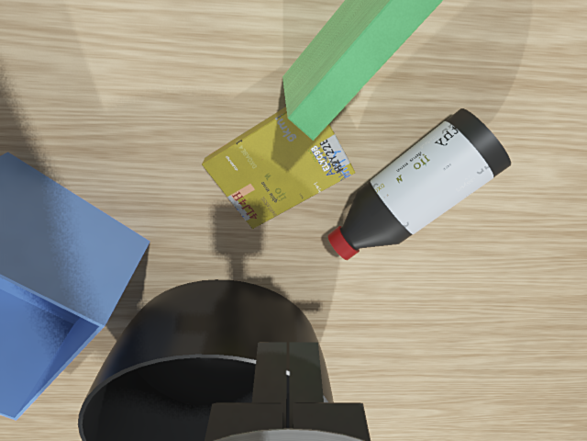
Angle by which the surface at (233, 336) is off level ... 89°
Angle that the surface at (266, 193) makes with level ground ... 0°
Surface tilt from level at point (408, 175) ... 58°
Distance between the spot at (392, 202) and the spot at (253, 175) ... 117 millimeters
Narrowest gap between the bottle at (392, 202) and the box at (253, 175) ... 14 millimeters
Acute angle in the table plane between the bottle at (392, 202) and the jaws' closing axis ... 43°
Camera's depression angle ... 59°
